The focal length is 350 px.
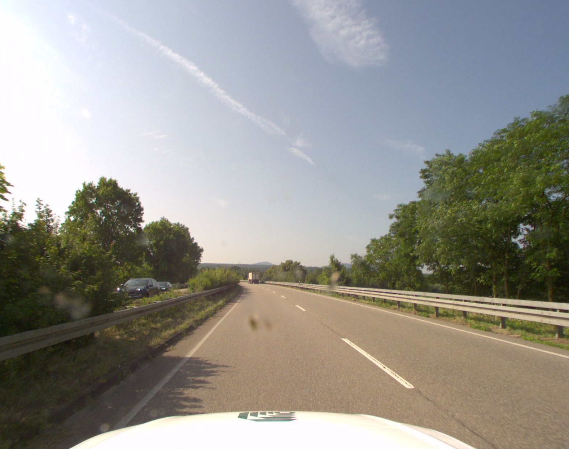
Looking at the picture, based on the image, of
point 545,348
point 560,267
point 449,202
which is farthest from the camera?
point 449,202

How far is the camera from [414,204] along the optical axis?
34.5 metres

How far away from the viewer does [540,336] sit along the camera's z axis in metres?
9.19

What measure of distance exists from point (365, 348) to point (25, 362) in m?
6.27

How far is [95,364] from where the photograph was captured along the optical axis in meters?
5.18

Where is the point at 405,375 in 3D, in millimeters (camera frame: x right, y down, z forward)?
(1884, 2326, 5294)

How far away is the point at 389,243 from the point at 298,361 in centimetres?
4978

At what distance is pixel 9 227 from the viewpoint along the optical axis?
4605 millimetres

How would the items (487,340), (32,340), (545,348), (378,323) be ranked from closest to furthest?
1. (32,340)
2. (545,348)
3. (487,340)
4. (378,323)

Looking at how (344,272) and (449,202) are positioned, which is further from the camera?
(344,272)

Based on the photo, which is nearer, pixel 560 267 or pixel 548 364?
pixel 548 364

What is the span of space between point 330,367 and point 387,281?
52005 mm

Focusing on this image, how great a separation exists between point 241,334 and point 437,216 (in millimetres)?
21342

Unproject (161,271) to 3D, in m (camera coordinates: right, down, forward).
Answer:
(-26.62, 10.08, 73.00)

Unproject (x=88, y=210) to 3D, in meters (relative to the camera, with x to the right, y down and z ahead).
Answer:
(-23.51, -1.60, 41.13)

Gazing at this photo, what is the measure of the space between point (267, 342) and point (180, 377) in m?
3.25

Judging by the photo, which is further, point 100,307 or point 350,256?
point 350,256

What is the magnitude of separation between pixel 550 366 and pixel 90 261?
8652 mm

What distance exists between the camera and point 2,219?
4525 mm

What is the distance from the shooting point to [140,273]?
5131 cm

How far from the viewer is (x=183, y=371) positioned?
18.3 ft

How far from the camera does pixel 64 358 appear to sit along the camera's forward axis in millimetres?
5213

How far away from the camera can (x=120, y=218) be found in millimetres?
42975
